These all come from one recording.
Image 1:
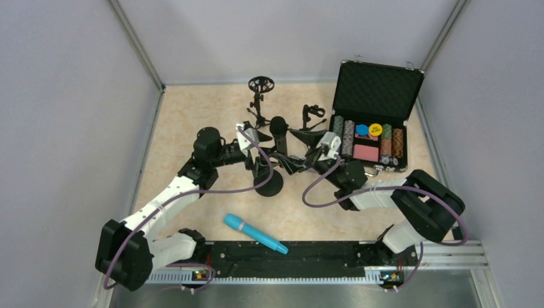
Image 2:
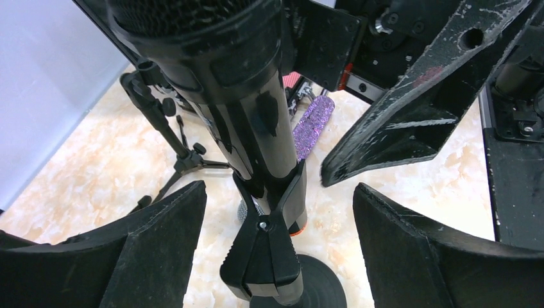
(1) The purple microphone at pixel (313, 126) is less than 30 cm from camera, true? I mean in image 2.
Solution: No.
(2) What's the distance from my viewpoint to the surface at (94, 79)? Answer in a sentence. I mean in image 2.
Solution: The surface at (94, 79) is at a depth of 60.0 cm.
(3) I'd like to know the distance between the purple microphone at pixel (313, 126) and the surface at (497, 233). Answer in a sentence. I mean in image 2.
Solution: The real-world distance between the purple microphone at pixel (313, 126) and the surface at (497, 233) is approximately 26.7 cm.
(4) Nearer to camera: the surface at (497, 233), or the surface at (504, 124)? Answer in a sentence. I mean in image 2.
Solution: Checking the surface at (497, 233) against the surface at (504, 124), the one with less depth is the surface at (497, 233).
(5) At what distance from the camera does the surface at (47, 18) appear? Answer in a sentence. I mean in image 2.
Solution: The surface at (47, 18) lies at roughly 49.7 cm from the camera.
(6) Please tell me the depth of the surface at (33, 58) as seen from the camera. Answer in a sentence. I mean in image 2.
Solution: Relative to the camera, the surface at (33, 58) sits at a depth of 48.5 cm.
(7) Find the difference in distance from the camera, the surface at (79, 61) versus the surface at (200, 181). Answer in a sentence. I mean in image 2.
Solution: The surface at (79, 61) is more remote from the camera than the surface at (200, 181) by 41.5 cm.
